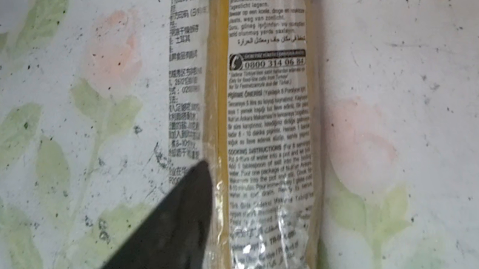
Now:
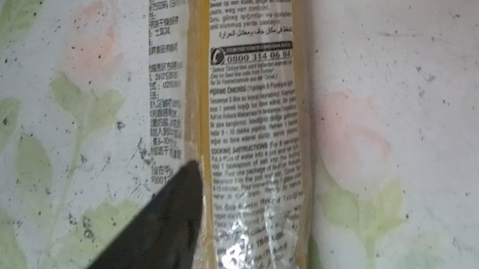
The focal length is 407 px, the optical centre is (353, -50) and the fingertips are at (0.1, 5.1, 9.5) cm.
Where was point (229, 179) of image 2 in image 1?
[245, 178]
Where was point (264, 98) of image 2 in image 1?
[279, 102]
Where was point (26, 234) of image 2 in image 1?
[43, 235]
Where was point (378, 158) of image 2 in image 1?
[384, 163]
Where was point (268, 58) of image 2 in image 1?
[283, 65]
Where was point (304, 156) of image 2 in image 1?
[315, 159]
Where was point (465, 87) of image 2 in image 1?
[468, 95]
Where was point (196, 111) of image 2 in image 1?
[215, 114]
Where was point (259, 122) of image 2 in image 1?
[274, 124]
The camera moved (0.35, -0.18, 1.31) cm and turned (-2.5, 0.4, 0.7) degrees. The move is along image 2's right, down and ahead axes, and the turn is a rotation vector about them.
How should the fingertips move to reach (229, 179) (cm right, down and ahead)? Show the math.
Same point in image 1: (245, 178)
Lens distortion: small
With the camera's turn undone = (245, 178) rotated by (2.5, -0.4, -0.7) degrees = (247, 157)
Disparity in y = 157 - 179 = -22 px
Pixels from centre = 157 - (-50) = 207 px
Depth = (focal length * move down - pixels from centre * move ahead) / disparity = (407 * (-0.18) - 207 * 1.31) / (-22) = (-73.26 - 271.17) / (-22) = -344.43 / (-22) = 15.7 cm
Right of the camera ≈ -4.7 cm
Down from the camera ≈ 8.3 cm
From the fingertips = (right, down, depth) - fingertips = (-4.7, 8.3, 15.7) - (0.1, 5.1, 9.5) = (-4.8, 3.2, 6.2) cm
Is that point where the fingertips would close? no
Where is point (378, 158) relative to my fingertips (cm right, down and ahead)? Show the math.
Same point in image 1: (384, 163)
Lens distortion: small
With the camera's turn undone = (384, 163) rotated by (2.5, -0.4, -0.7) degrees = (383, 140)
Disparity in y = 140 - 158 = -18 px
Pixels from centre = 140 - (-50) = 190 px
Depth = (focal length * move down - pixels from centre * move ahead) / disparity = (407 * (-0.18) - 190 * 1.31) / (-18) = (-73.26 - 248.9) / (-18) = -322.16 / (-18) = 17.9 cm
Right of the camera ≈ 1.1 cm
Down from the camera ≈ 8.5 cm
From the fingertips = (right, down, depth) - fingertips = (1.1, 8.5, 17.9) - (0.1, 5.1, 9.5) = (1.0, 3.4, 8.4) cm
Is that point where the fingertips would close? no
